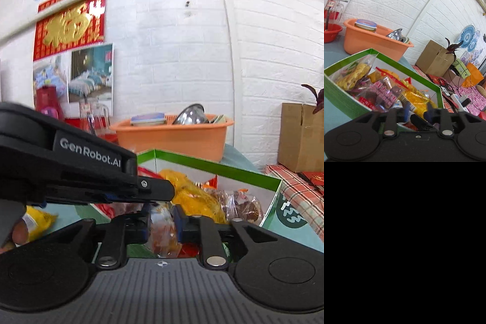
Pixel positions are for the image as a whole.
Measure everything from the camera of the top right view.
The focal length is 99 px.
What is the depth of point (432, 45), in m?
0.734
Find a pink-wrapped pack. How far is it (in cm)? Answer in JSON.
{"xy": [384, 92], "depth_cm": 15.5}
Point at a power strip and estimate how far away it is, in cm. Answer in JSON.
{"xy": [457, 98], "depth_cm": 67.0}
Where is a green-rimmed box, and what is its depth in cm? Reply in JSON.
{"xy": [402, 67], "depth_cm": 31.2}
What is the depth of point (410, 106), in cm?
19.5
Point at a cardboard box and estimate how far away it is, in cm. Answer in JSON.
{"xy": [434, 59], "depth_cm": 70.8}
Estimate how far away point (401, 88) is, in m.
0.177
